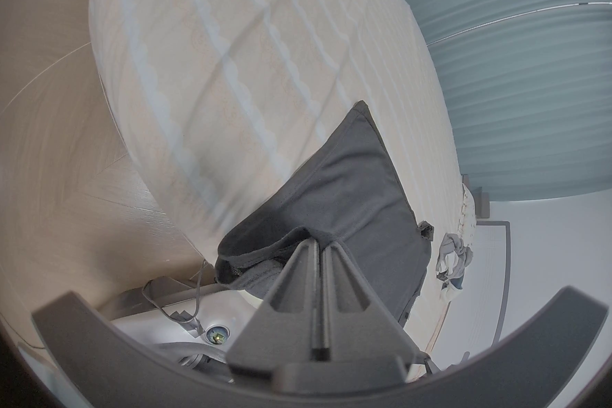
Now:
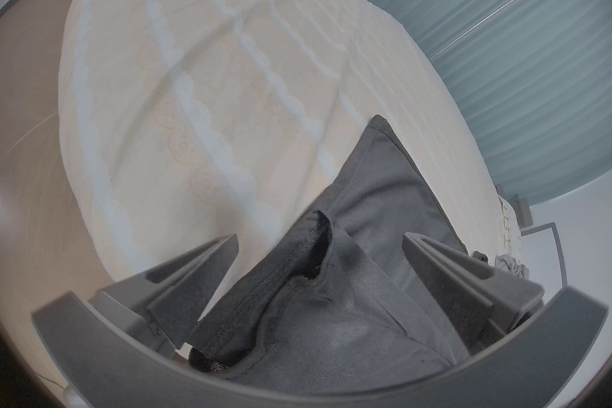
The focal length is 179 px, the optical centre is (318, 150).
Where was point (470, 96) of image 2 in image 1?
[458, 88]
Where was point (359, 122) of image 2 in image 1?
[347, 104]
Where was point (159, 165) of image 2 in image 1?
[219, 127]
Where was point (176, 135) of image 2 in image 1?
[229, 107]
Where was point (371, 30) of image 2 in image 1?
[376, 16]
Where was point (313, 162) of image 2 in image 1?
[312, 131]
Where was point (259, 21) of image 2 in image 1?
[282, 10]
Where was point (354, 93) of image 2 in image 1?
[347, 80]
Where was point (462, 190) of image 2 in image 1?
[422, 169]
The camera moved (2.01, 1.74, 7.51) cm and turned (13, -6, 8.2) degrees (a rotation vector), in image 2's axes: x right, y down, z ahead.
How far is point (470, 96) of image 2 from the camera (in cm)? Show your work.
Match in image 1: (458, 88)
Lens distortion: too large to triangulate
Estimated depth ≈ 113.3 cm
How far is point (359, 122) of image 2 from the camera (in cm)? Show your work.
Match in image 1: (347, 104)
Lens distortion: small
Without the rotation = (347, 104) rotated by (-13, 6, -8.2) degrees = (361, 140)
Disparity in y = 140 − 122 = 18 px
Pixels from centre = 140 − 150 = -10 px
Depth = (focal length × move down − pixels from centre × move ahead) ÷ disparity = (179 × 1.74 − (-10) × 7.51) ÷ 18 = (311.46 − (-75.1)) ÷ 18 = 386.56 ÷ 18 = 21.5 cm
